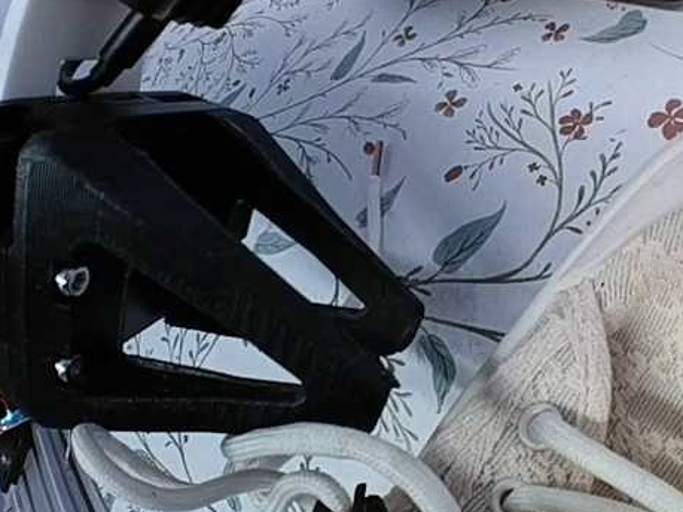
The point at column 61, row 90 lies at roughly 10.7 centimeters from the camera.
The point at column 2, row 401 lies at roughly 37.6 centimeters from the camera.
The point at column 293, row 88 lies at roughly 28.6 centimeters from the camera.
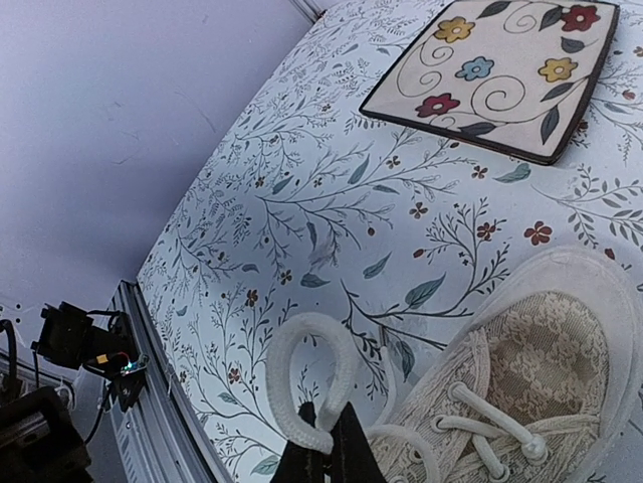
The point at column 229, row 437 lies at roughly 25.6 centimeters from the camera.
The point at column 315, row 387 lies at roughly 23.2 centimeters from the camera.
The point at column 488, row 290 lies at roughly 18.9 centimeters from the camera.
